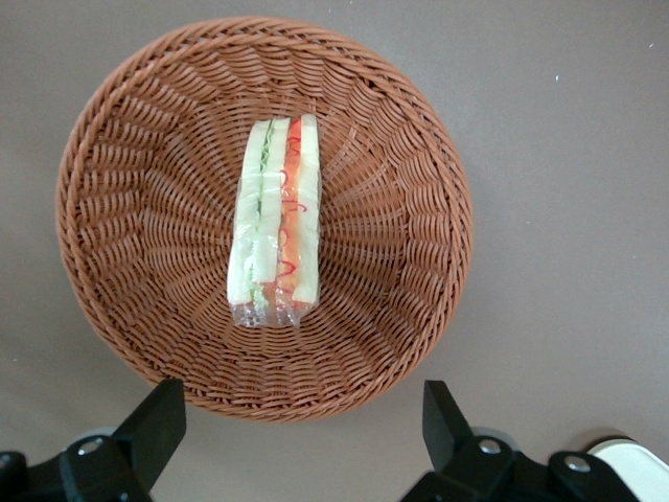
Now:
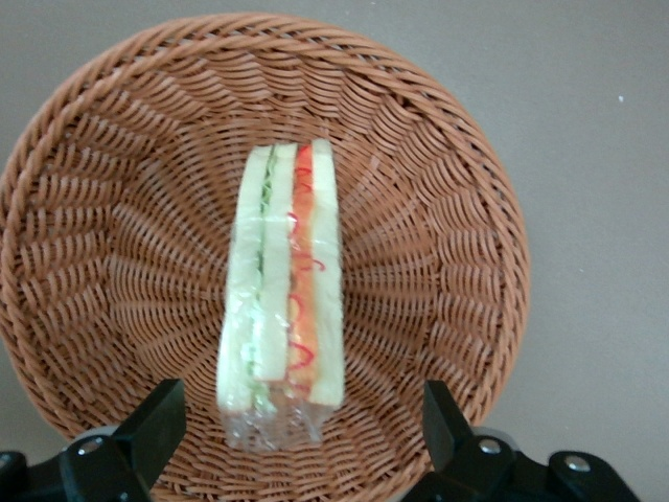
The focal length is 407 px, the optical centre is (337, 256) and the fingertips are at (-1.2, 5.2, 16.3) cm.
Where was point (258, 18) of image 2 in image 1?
[256, 20]
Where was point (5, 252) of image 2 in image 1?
[69, 203]
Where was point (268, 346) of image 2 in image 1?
[262, 260]
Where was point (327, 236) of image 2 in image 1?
[310, 187]
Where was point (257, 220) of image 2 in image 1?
[257, 175]
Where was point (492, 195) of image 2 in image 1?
[440, 156]
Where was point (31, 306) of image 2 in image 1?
[87, 247]
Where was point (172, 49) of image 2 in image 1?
[192, 46]
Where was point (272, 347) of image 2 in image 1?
[265, 260]
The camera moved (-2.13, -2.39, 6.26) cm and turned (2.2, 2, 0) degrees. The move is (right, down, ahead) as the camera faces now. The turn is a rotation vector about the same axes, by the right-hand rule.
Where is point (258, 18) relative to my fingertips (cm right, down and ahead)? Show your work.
Same point in image 1: (256, 20)
Lens distortion: small
Without the rotation = (256, 20) rotated by (-2.2, -2, 0) degrees = (243, 39)
Parallax in y = 39 − 18 = 21 px
Pixels from centre = 39 − 256 = -217 px
Depth = (focal length × move down − pixels from centre × move ahead) ÷ parallax = (407 × (-2.39) − (-217) × 6.26) ÷ 21 = (-972.73 − (-1358.42)) ÷ 21 = 385.69 ÷ 21 = 18.4 cm
Right of the camera = (x − centre x) × depth ÷ focal length = (258 − 337) × 18.4 ÷ 407 = -3.6 cm
Down from the camera = (y − centre y) × depth ÷ focal length = (18 − 256) × 18.4 ÷ 407 = -10.8 cm
From the fingertips = (right, down, depth) − fingertips = (-3.6, -10.8, 18.4) − (-1.2, 5.2, 16.3) = (-2.4, -16.0, 2.1) cm
Would the fingertips close on that exact spot? no
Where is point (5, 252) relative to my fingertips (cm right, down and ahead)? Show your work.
Same point in image 1: (69, 203)
Lens distortion: small
Without the rotation = (69, 203) rotated by (-2.2, -2, 0) degrees = (49, 218)
Parallax in x = 49 − 5 = 44 px
Pixels from centre = 49 − 337 = -288 px
Depth = (focal length × move right − pixels from centre × move ahead) ÷ parallax = (407 × (-2.13) − (-288) × 6.26) ÷ 44 = (-866.91 − (-1802.88)) ÷ 44 = 935.97 ÷ 44 = 21.3 cm
Right of the camera = (x − centre x) × depth ÷ focal length = (5 − 337) × 21.3 ÷ 407 = -17.4 cm
Down from the camera = (y − centre y) × depth ÷ focal length = (252 − 256) × 21.3 ÷ 407 = -0.2 cm
From the fingertips = (right, down, depth) − fingertips = (-17.4, -0.2, 21.3) − (-1.2, 5.2, 16.3) = (-16.2, -5.4, 5.0) cm
Would the fingertips close on that exact spot? no
